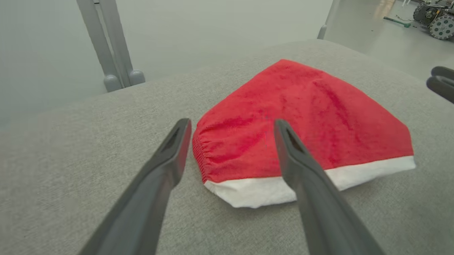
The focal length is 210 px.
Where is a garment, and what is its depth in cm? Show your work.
Position in the image: (354, 137)
Opposite edges: (193, 151), (384, 108)
Size in pixels = sqrt((384 - 193)**2 + (151 - 108)**2) = 196 px
Physical size ~ 20.6 cm
Depth = focal length * physical size / size in pixels = 210 * 20.6 / 196 = 22.1 cm
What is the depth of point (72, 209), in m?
0.179
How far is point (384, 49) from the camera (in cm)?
182.0
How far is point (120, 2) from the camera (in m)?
0.485
